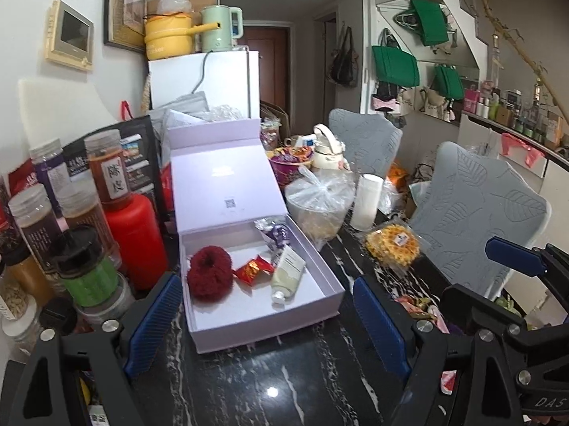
(1) Tell me how wide the dark red fluffy scrunchie is.
a) 33.2 cm b) 3.3 cm c) 7.2 cm d) 15.4 cm
Solution: c)
(2) Can you see whether the dark red fluffy scrunchie or the lilac box is farther from the camera?
a) the dark red fluffy scrunchie b) the lilac box
Solution: b)
